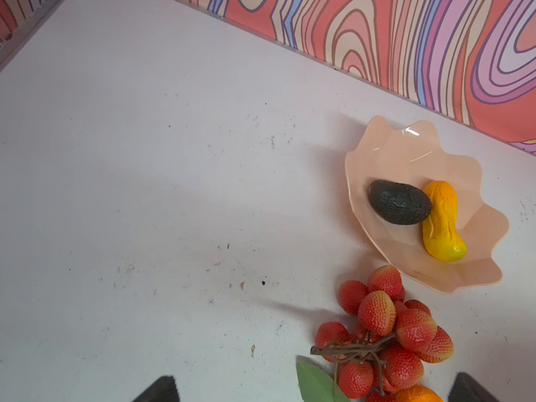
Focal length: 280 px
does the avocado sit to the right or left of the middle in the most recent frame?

right

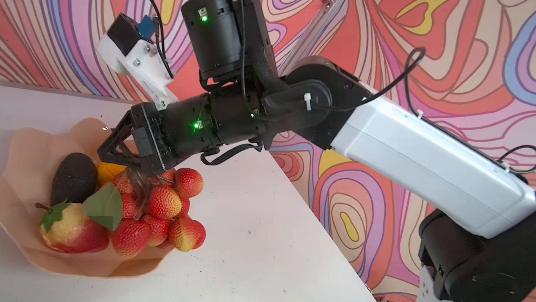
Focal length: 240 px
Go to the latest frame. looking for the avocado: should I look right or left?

left

